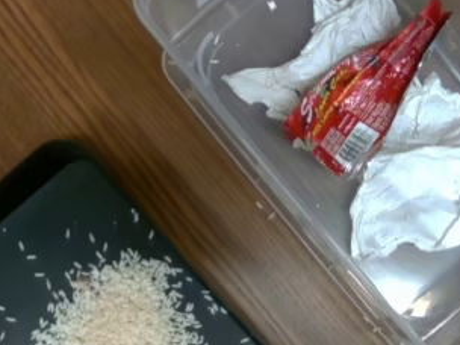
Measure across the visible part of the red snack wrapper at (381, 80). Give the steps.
Actual span ~ 12.7 cm
Endpoints: (312, 150), (449, 13)
Apparent span = sqrt((449 - 312)**2 + (150 - 13)**2) = 194 px
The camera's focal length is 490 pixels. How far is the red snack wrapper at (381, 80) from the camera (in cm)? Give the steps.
Depth = focal length * actual span / apparent span = 490 * 12.7 / 194 = 32.1 cm
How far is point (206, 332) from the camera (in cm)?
36.2
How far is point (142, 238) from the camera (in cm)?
35.7
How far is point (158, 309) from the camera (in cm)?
35.8
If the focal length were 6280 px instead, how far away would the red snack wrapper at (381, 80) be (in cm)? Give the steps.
Depth = focal length * actual span / apparent span = 6280 * 12.7 / 194 = 411.1 cm
